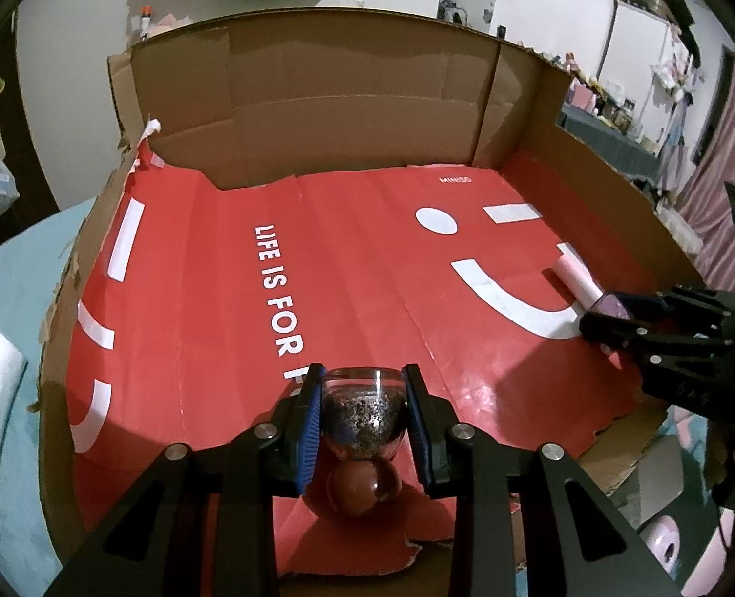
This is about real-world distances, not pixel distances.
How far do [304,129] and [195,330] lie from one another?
6.41 inches

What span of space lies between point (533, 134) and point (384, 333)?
272 mm

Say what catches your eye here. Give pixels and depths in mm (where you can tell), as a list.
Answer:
- pink roll (667, 546)
- open cardboard box (345, 107): 193 mm

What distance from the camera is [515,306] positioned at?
168 millimetres

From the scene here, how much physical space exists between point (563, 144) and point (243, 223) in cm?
29.2

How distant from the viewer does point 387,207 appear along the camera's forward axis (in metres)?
0.213

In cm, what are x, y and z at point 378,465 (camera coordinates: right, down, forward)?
(0.4, 5.4, 8.7)

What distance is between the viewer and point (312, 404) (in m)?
0.091

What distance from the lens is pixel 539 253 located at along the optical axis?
0.681 ft

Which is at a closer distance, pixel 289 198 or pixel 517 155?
pixel 289 198

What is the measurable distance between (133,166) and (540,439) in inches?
10.26

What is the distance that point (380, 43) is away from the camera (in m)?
0.157

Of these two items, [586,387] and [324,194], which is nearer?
[586,387]

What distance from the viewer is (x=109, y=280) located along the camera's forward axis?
100mm

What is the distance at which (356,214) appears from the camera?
204 millimetres

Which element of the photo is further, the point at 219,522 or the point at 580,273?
the point at 580,273

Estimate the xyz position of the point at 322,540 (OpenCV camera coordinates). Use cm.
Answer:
(-1.6, 8.9, 8.3)

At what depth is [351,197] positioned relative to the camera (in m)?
0.216
